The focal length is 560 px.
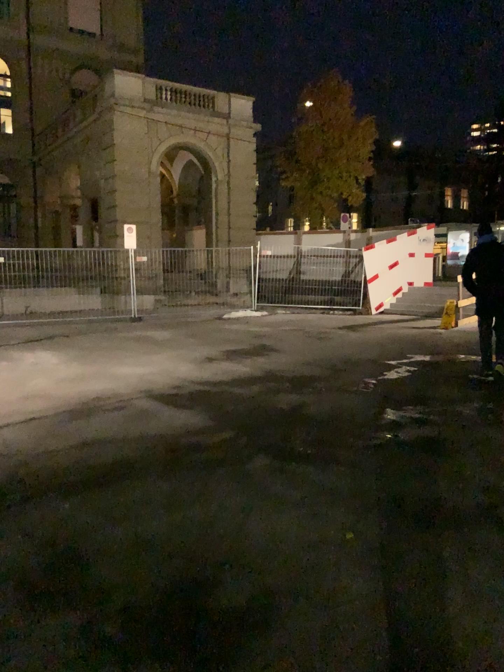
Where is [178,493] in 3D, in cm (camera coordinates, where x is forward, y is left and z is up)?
(347, 45, -102)

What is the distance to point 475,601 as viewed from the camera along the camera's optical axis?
2.31 metres

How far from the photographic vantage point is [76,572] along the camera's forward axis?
2.59 metres

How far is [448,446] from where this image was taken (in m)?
4.15

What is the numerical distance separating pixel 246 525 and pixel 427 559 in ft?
3.08

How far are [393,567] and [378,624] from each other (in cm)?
43

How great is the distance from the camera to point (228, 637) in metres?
2.15

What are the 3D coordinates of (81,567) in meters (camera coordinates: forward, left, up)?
(2.64, 0.80, -1.13)

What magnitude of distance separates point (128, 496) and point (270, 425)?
166 cm

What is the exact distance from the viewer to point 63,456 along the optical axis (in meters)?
4.18

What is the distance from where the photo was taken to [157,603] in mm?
2352

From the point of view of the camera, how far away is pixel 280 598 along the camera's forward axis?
93.3 inches

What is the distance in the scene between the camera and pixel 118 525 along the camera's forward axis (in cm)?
306

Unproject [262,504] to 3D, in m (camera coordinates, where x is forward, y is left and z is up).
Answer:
(3.28, -0.07, -1.03)

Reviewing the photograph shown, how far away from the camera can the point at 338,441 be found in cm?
438
